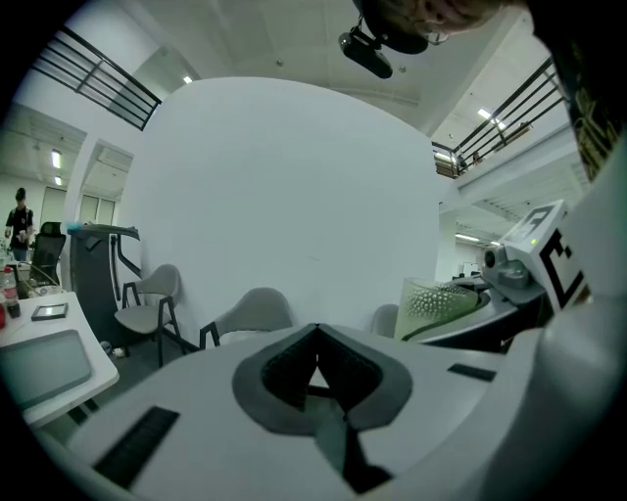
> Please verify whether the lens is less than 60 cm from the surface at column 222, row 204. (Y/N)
N
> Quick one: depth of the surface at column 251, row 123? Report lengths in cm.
94.1
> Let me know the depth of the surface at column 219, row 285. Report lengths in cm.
93.3
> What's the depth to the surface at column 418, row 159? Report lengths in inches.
29.3
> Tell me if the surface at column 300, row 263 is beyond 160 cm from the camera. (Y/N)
N
